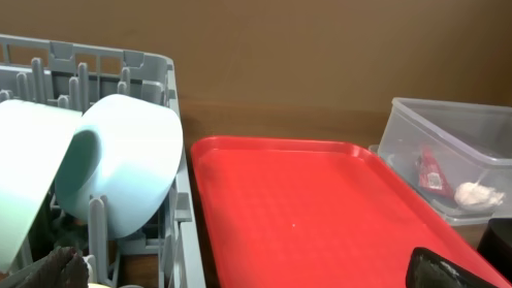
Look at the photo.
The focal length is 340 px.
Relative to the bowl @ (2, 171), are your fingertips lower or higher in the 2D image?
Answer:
Lower
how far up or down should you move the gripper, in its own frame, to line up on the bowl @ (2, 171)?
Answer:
23 mm down
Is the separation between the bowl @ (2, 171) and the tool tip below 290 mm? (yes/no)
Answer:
Yes
